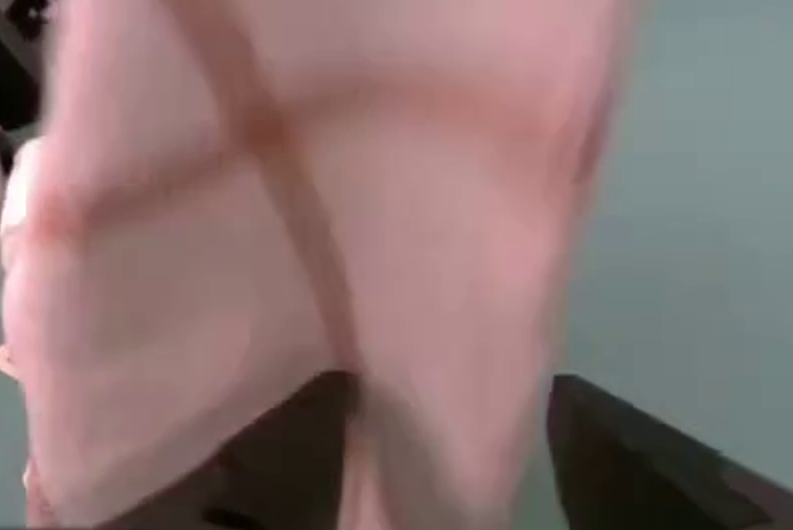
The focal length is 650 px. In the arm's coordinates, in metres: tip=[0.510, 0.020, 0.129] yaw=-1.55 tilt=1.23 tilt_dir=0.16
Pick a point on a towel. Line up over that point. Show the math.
Towel: pixel (398, 229)
Where the gripper would land: (444, 401)
Gap right in the image ≈ 0.001 m
Gap up in the image ≈ 0.017 m
Image right, in the arm's axes = (cos(yaw), sin(yaw)) = (cos(-1.55), sin(-1.55)) = (0.021, -1.000)
Image up, in the arm's axes = (-sin(yaw), cos(yaw)) = (1.000, 0.021)
Move = gap right · image right + gap up · image up = 0.001 · (0.021, -1.000) + 0.017 · (1.000, 0.021) = (0.017, -0.001) m
Target = tip + move = (0.510, 0.020) + (0.017, -0.001) = (0.527, 0.019) m
Length of the move = √(0.017² + (-0.001)²) = 0.017 m
Lined up before moving (within 0.02 m)? 0.017 < 0.02, so yes
